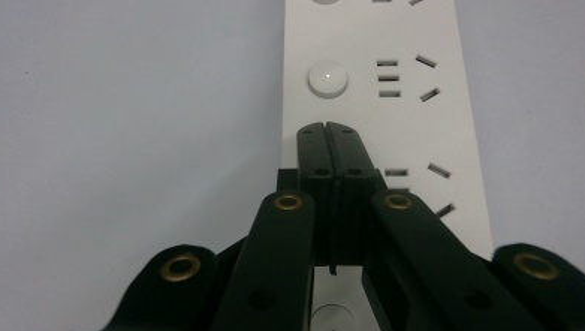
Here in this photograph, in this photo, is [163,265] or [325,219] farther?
[325,219]

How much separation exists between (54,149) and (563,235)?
228 millimetres

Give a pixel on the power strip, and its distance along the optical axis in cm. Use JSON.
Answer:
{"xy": [374, 116], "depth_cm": 11.7}

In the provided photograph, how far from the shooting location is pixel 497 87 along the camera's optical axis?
149 mm

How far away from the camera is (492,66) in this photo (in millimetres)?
152

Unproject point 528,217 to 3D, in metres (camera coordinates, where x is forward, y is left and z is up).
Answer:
(0.130, -0.098, -0.022)

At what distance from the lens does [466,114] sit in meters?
0.114

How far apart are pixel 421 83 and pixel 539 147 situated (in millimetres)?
68

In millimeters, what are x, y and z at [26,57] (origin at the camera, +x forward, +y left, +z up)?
(174, 140, 57)

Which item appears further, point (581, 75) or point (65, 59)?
point (65, 59)

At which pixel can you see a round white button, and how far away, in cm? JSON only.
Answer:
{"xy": [328, 78], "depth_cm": 12.1}

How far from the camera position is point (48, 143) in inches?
6.22

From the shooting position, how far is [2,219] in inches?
5.85

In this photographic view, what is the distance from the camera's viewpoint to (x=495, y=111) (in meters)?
0.145

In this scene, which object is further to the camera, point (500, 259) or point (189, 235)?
point (189, 235)

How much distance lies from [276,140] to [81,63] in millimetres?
111

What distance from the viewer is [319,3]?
133 mm

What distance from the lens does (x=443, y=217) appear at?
10.5 cm

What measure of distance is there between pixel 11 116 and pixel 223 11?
0.387 ft
